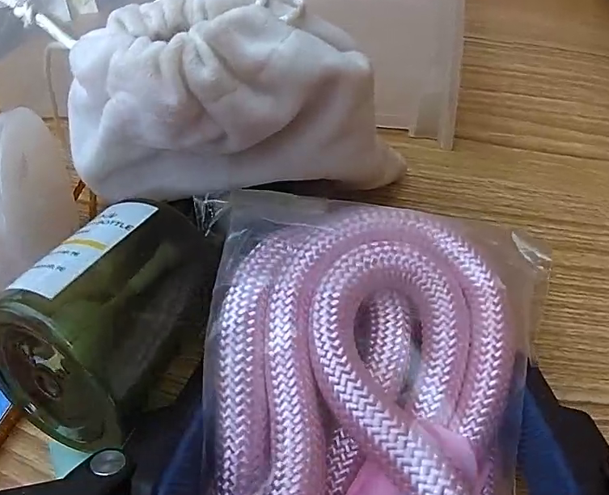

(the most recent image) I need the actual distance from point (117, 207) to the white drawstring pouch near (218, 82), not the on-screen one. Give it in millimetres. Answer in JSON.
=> {"estimate_mm": 45}
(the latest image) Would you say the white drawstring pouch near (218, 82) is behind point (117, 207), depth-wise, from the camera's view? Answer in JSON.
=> {"estimate": false}
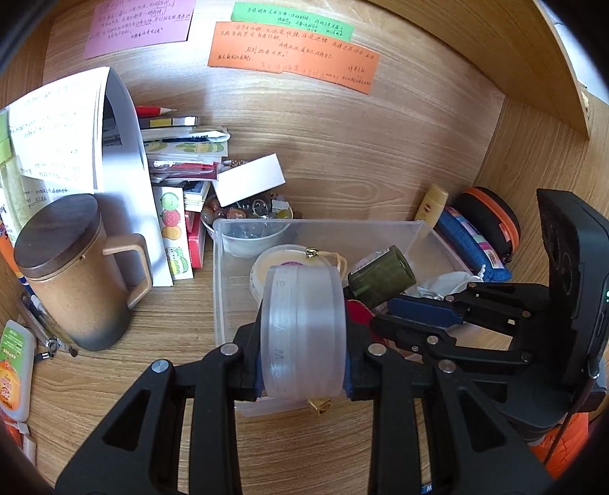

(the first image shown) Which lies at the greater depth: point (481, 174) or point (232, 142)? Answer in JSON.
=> {"estimate": "point (481, 174)"}
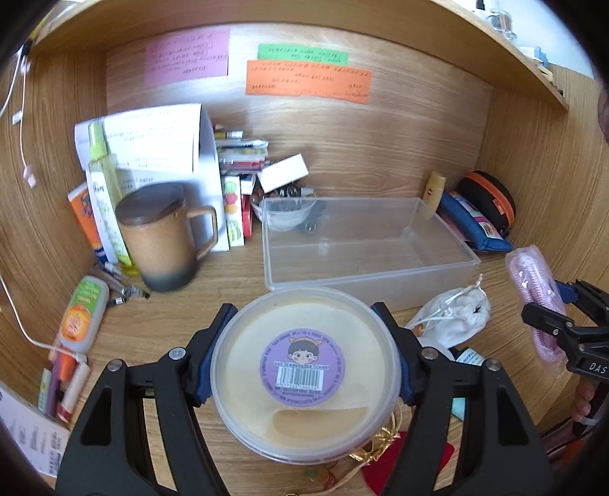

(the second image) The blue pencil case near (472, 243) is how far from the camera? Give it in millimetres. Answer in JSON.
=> {"estimate_mm": 312}
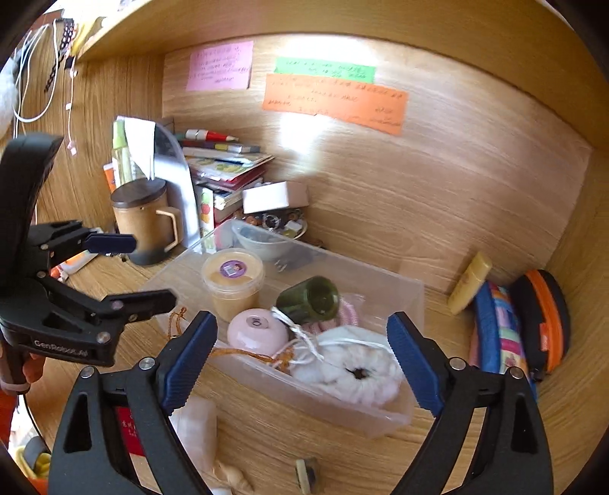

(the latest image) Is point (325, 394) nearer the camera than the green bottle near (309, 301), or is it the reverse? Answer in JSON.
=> {"estimate": "point (325, 394)"}
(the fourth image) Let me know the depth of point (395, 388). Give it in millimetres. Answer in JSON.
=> {"estimate_mm": 133}
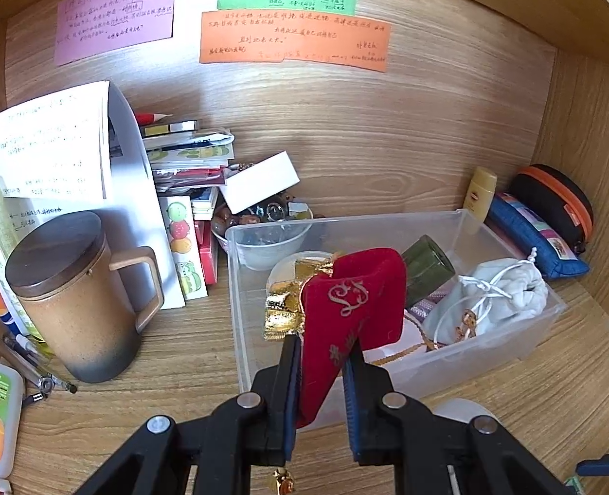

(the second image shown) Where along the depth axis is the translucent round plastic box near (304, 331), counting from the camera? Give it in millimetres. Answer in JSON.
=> {"estimate_mm": 79}
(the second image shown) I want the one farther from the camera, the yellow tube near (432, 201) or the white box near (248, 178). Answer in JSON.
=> {"estimate": "yellow tube"}
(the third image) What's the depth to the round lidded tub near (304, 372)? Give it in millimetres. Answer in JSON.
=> {"estimate_mm": 71}
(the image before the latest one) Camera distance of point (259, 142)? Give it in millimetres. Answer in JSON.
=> {"estimate_mm": 346}
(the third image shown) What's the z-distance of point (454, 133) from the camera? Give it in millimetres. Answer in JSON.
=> {"estimate_mm": 384}
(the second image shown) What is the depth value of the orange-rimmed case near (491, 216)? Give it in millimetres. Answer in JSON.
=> {"estimate_mm": 313}
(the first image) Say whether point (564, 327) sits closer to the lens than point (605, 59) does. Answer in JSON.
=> {"estimate": true}
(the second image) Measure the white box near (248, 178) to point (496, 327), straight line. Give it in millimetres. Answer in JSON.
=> {"estimate_mm": 251}
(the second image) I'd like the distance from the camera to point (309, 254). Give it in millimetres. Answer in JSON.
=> {"estimate_mm": 192}
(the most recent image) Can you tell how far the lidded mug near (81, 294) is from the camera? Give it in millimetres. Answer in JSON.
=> {"estimate_mm": 151}
